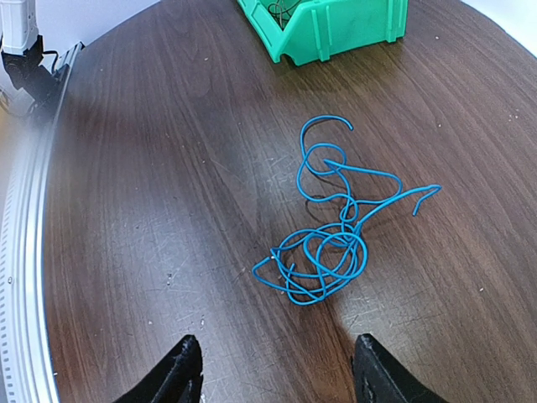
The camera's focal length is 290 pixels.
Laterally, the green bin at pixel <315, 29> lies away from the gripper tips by 41 millimetres to the right.
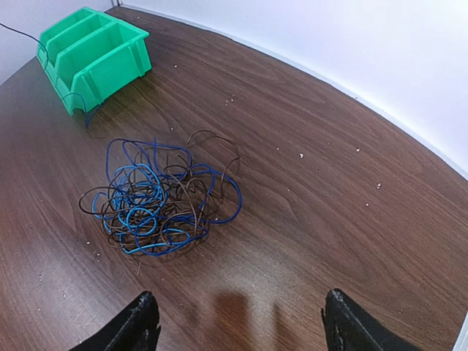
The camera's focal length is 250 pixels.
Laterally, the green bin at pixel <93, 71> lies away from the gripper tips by 227 millimetres to the left.
